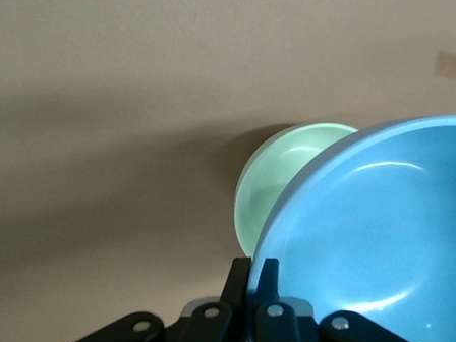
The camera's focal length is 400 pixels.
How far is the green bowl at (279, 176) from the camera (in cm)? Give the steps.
Actual size ≈ 10.6 cm
Edges: (235, 227), (319, 123)
Apparent size = sqrt((319 - 235)^2 + (227 - 123)^2) = 134 px
Distance = focal length * actual size / apparent size = 400 * 10.6 / 134 = 31.6 cm
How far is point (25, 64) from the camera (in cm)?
27.4
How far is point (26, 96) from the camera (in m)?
0.278
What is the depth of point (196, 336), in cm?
10.3
